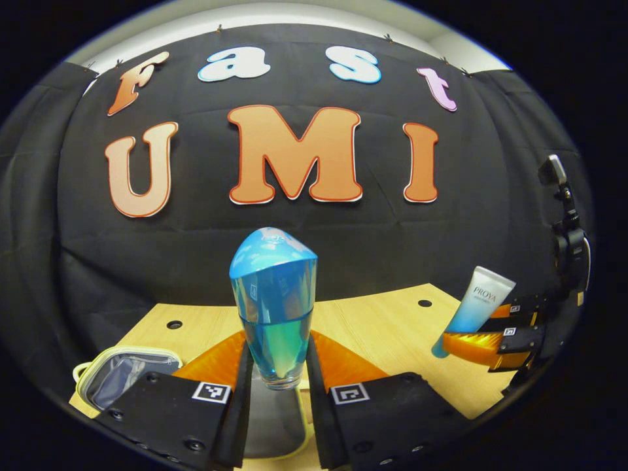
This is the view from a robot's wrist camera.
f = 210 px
- Which one is closer up, pixel (379,137) or pixel (267,347)?
1. pixel (267,347) 2. pixel (379,137)
- 1
- What is the true 3D distance from pixel (218,161) to pixel (345,122)?
1. 98.9 centimetres 2. 60.5 centimetres 3. 37.1 centimetres 4. 161.5 centimetres
- 3
- depth from camera for pixel (218,161)
1. 191.1 centimetres 2. 94.4 centimetres 3. 23.0 centimetres 4. 46.6 centimetres
- 4
- What is the distance between the camera and pixel (425,121)?
1. 17.5 centimetres 2. 30.8 centimetres 3. 95.2 centimetres 4. 54.2 centimetres
- 4
- Is pixel (212,275) less than 24 centimetres out from the lens?
1. No 2. Yes
- 1
- Okay, pixel (345,122) versus pixel (164,375): which one's closer to the camera?
1. pixel (345,122) 2. pixel (164,375)
- 2
- Based on this photo, what's the distance between pixel (267,347) and pixel (425,121)?
1. 116.3 centimetres 2. 80.7 centimetres
- 2
